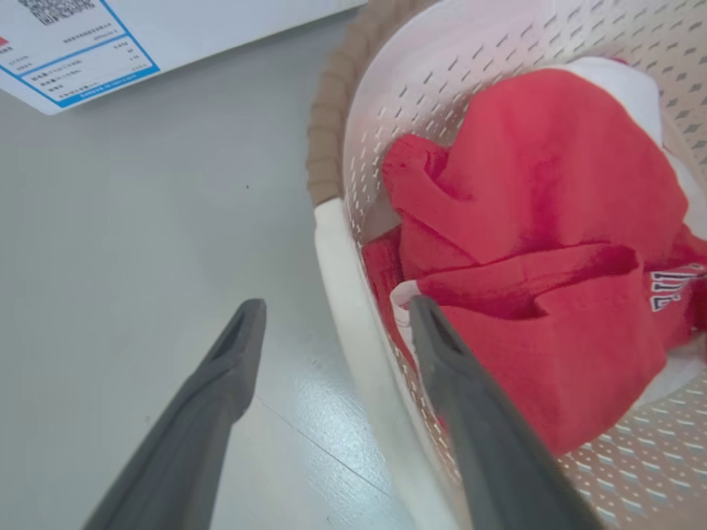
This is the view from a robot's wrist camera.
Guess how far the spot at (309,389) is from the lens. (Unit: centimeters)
approx. 25.1 cm
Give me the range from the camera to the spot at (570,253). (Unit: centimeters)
approx. 16.9 cm
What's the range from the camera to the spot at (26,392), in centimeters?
approx. 24.1 cm
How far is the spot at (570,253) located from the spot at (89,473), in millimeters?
approx. 336 mm
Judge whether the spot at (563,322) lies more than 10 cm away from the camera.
yep
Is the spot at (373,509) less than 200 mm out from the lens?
nope
